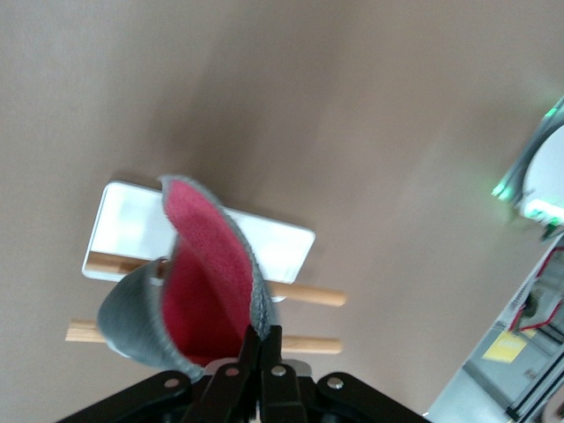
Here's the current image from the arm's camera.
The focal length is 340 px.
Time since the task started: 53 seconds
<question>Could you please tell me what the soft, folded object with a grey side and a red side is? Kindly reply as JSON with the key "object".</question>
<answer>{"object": "cloth"}</answer>
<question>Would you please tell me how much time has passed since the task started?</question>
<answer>53 seconds have passed since the task started.</answer>
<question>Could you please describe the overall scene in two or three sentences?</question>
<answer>A black gripper reaches in from the bottom of the view, at a folded piece of fabric above a plain beige surface. Behind the fabric are a flat pale rectangular item and some wooden bars. On the right, a device with glowing lights and some other equipment are partly visible.</answer>
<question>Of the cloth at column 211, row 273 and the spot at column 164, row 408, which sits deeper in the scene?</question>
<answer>the cloth at column 211, row 273</answer>
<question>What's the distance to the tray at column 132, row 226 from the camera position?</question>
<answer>0.343 m</answer>
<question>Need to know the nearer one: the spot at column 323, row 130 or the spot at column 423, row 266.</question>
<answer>the spot at column 323, row 130</answer>
